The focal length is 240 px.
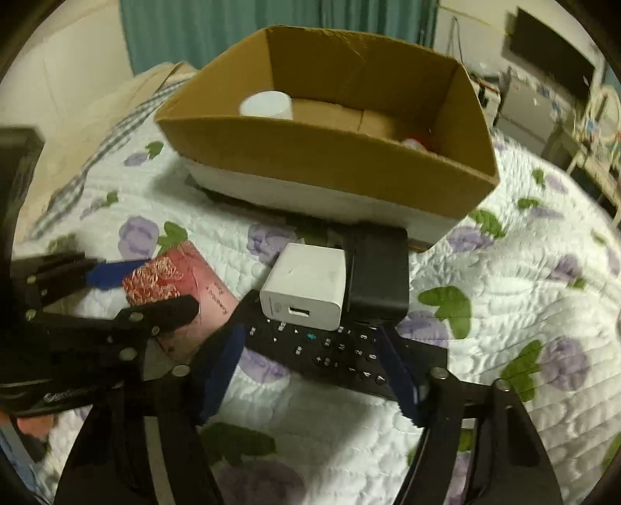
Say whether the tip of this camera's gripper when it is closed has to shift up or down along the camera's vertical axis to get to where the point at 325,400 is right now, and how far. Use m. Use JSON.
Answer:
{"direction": "down", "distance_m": 0.046}

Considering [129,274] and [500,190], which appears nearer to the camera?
[129,274]

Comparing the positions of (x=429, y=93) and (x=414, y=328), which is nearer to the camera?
(x=414, y=328)

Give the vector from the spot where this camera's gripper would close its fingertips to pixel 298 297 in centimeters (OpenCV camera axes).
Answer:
(-0.8, -1.6, 0.7)

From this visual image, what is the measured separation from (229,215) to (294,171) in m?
0.09

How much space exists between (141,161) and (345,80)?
275 mm

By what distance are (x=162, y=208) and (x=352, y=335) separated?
196 millimetres

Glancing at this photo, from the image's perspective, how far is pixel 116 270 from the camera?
0.422 ft

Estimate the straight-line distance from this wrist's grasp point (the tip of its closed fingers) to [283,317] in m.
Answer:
0.03

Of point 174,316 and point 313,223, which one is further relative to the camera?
point 313,223

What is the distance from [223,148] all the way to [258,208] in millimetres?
77

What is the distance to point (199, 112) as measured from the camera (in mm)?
154

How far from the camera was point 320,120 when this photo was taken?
246mm

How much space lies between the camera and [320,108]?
254mm

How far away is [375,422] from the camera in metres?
0.11

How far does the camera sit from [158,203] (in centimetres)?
19.3

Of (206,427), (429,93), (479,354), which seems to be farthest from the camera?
(429,93)

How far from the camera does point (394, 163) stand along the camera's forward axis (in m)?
0.11

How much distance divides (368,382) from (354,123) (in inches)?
10.28

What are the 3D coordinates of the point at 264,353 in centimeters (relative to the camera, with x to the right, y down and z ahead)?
(-2.9, 5.8, 14.2)

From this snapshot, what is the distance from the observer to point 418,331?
14.6 centimetres

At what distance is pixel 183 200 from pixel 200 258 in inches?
3.15

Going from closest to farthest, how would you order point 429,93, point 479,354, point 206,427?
point 206,427 → point 479,354 → point 429,93

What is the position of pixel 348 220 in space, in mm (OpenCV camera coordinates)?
(28, -30, 173)

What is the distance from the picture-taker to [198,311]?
138 mm

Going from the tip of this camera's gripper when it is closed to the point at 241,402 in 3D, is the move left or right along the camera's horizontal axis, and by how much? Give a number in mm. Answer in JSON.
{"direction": "left", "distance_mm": 43}

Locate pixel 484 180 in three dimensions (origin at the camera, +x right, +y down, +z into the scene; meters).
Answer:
(0.089, -0.041, 0.094)
